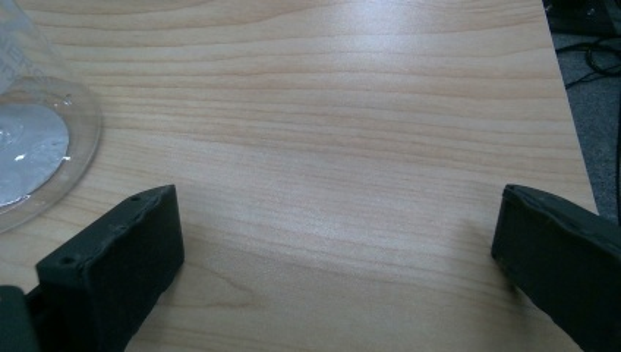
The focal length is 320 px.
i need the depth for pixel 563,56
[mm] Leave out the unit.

1145

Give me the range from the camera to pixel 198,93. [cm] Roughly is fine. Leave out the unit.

13

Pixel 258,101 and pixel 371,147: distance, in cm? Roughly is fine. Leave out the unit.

5

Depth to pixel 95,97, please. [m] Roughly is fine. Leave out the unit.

0.13

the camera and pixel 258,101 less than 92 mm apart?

No

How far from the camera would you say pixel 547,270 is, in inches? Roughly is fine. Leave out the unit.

3

